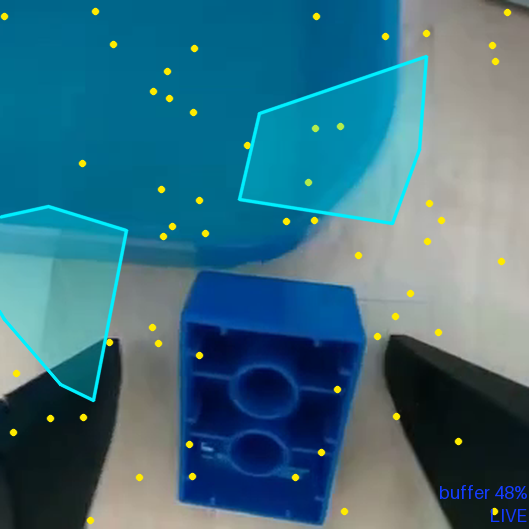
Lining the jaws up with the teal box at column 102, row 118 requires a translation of 0.038m left and 0.050m up.
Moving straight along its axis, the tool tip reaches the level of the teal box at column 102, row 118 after 0.037m.
